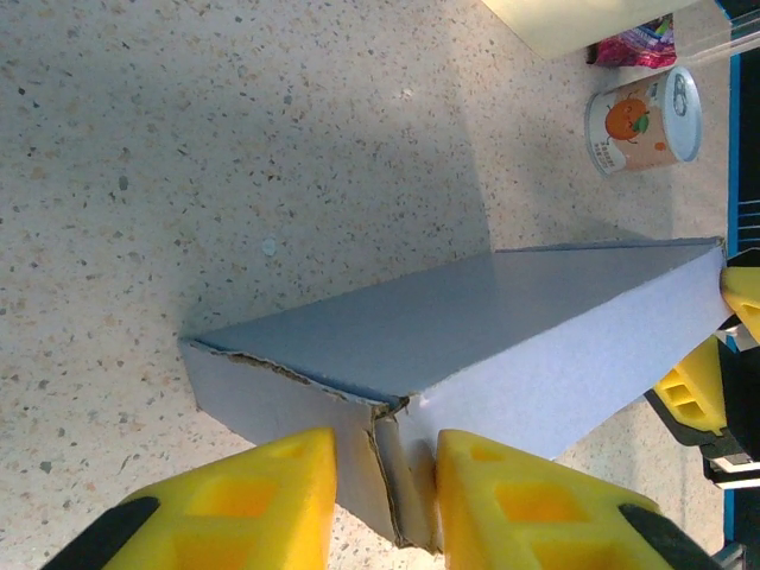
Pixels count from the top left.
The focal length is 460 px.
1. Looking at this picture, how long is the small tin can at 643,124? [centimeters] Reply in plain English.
It's about 9.6cm long.
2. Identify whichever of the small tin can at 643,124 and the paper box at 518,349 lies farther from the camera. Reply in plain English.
I'd go with the small tin can.
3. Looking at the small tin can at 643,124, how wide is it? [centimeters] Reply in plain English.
Around 6.8cm, I'd say.
